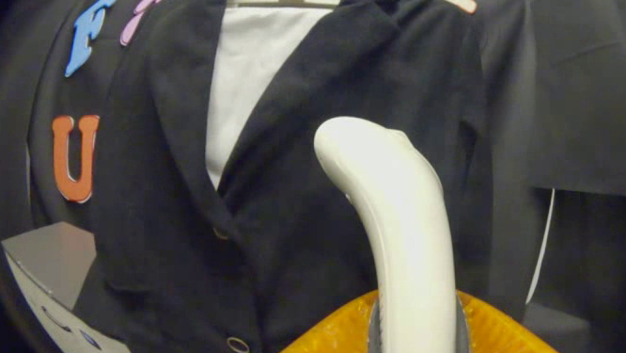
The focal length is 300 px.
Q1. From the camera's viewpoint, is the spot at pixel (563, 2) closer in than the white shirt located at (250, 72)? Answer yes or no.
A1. No

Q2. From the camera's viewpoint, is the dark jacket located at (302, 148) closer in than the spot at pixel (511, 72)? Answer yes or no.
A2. Yes

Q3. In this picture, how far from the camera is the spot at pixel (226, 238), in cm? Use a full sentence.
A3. The distance from the camera to the spot at pixel (226, 238) is 22.9 cm.

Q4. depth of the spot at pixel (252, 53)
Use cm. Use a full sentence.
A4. The distance from the camera to the spot at pixel (252, 53) is 25.3 cm.

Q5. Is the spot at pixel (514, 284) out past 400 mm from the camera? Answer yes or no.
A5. Yes

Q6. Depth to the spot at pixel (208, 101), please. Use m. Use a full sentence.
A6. The spot at pixel (208, 101) has a depth from the camera of 0.243 m.

